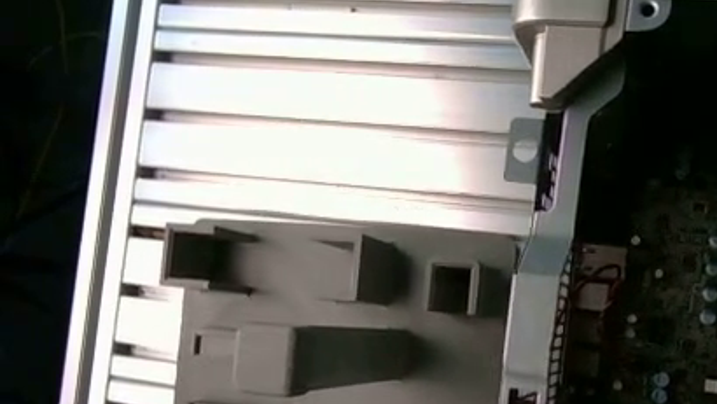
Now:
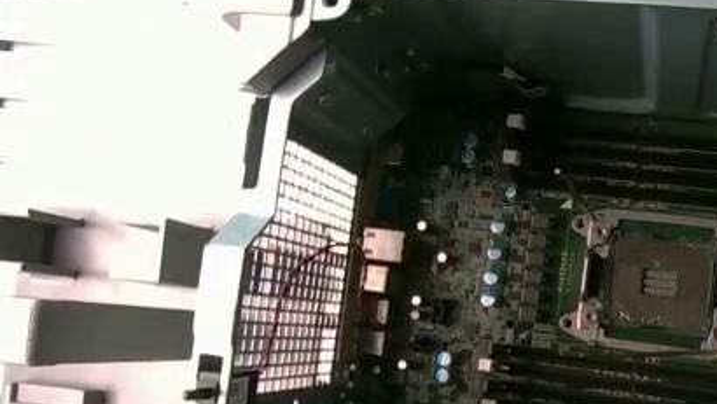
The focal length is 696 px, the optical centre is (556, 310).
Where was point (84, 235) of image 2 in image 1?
[254, 250]
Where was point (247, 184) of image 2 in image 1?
[539, 206]
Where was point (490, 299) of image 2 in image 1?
[711, 317]
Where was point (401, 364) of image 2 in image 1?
[616, 385]
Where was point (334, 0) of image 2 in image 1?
[650, 10]
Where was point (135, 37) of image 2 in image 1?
[303, 45]
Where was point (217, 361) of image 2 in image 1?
[531, 395]
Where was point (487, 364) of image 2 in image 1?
[714, 386]
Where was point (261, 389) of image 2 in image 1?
out of view
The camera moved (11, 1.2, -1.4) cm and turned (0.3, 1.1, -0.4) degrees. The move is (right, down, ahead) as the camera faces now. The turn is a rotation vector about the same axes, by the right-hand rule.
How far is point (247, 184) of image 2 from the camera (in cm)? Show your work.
Same point in image 1: (539, 206)
Lens distortion: small
Corrected for the turn = (539, 206) rotated by (-0.3, -1.1, 0.4) degrees = (526, 209)
Parallax in x = 526 - 247 = 279 px
Pixels from centre = 526 - 556 = -30 px
Depth = (focal length * move right - pixels from centre * move ahead) / parallax = (696 * 11 - (-30) * (-1.4)) / 279 = (7656 - 42) / 279 = 7614 / 279 = 27.3 cm
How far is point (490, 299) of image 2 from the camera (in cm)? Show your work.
Same point in image 1: (711, 317)
Lens distortion: small
Corrected for the turn = (711, 317) rotated by (-0.3, -1.1, 0.4) degrees = (697, 322)
Parallax in x = 697 - 490 = 207 px
Pixels from centre = 697 - 556 = 141 px
Depth = (focal length * move right - pixels from centre * move ahead) / parallax = (696 * 11 - 141 * (-1.4)) / 207 = (7656 - (-197.4)) / 207 = 7853.4 / 207 = 37.9 cm
